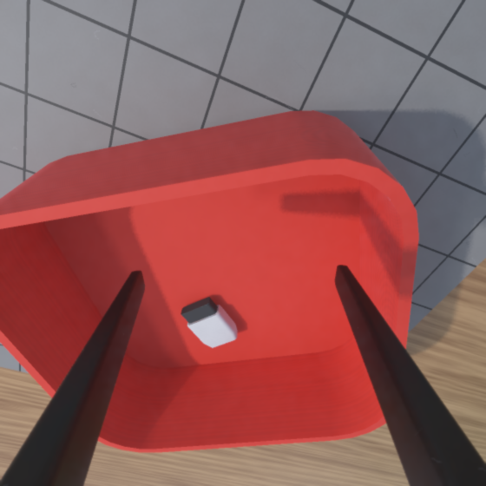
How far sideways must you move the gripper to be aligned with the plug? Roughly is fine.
Around 2 centimetres to the left.

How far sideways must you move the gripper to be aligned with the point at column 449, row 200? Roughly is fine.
Around 11 centimetres to the right.

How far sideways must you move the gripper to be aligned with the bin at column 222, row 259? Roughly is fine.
Around 1 centimetre to the left.

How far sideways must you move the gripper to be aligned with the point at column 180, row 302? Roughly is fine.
Around 4 centimetres to the left.

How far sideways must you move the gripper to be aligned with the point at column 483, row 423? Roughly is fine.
Around 21 centimetres to the right.

